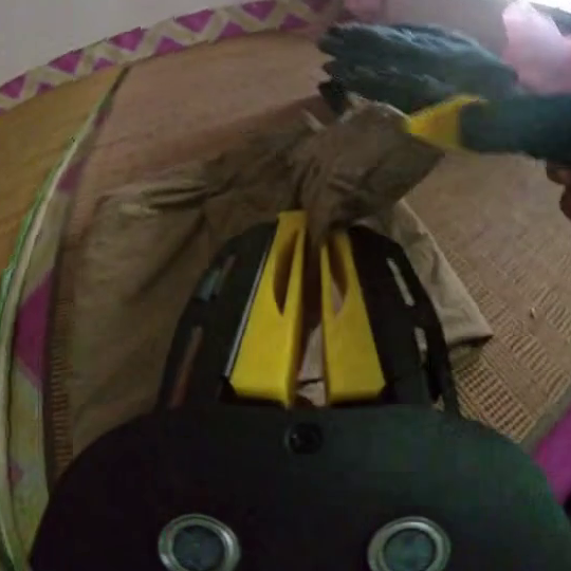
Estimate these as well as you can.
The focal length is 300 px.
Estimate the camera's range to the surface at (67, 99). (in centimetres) 95.9 centimetres
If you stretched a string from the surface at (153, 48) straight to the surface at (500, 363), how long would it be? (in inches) 82.2 inches
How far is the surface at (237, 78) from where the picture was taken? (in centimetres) 82.6 centimetres
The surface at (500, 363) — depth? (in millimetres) 280 millimetres
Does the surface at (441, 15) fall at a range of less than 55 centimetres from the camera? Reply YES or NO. NO
